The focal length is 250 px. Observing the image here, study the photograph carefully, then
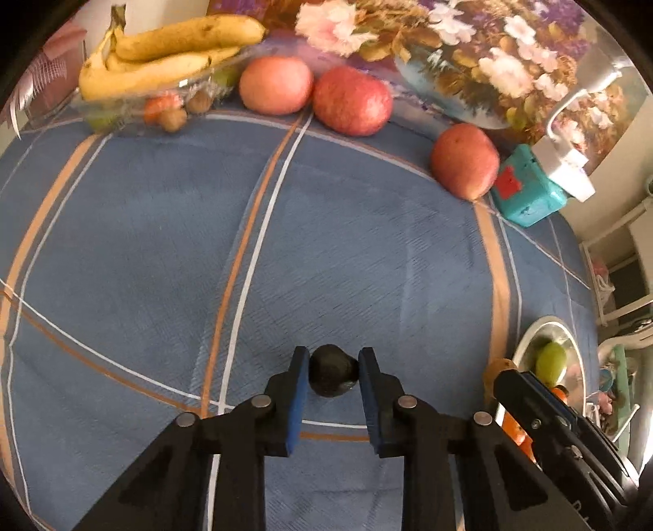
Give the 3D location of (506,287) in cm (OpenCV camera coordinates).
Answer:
(16.7, 0.1, 19.5)

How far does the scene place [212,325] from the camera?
130mm

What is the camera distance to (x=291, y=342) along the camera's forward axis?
5.47 inches

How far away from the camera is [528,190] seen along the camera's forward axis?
8.29 inches

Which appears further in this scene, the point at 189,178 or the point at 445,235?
the point at 445,235

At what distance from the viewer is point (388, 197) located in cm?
19.3

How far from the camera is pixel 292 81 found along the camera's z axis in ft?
0.551

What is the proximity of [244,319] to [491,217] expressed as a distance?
271mm

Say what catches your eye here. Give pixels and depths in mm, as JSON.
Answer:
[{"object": "small dark fruit", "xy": [332, 375], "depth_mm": 121}]

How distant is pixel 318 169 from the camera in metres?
0.183

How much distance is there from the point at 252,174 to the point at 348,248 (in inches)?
3.56

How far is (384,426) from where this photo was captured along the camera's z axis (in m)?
0.072

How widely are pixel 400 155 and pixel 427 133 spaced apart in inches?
3.32

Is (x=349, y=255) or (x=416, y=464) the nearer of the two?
(x=416, y=464)

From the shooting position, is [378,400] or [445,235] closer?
[378,400]

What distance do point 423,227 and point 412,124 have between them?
0.164 meters

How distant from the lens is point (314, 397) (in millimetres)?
132

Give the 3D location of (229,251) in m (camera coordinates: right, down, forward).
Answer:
(-0.062, -0.022, 0.145)
